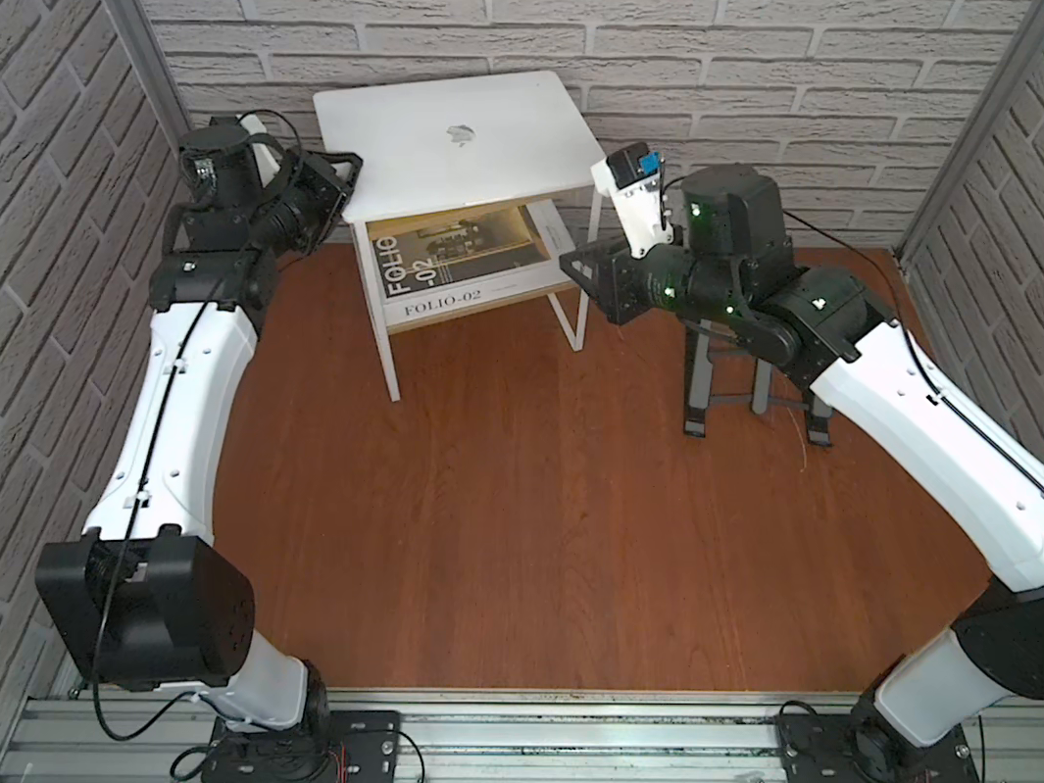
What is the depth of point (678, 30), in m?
0.967
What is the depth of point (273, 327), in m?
1.120
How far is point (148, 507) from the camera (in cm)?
43.7
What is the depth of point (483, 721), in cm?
78.3
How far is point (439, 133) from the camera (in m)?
0.815
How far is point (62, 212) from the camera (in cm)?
81.4
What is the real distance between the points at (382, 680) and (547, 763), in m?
0.202
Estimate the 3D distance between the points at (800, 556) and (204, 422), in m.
0.736
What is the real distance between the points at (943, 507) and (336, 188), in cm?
55.5
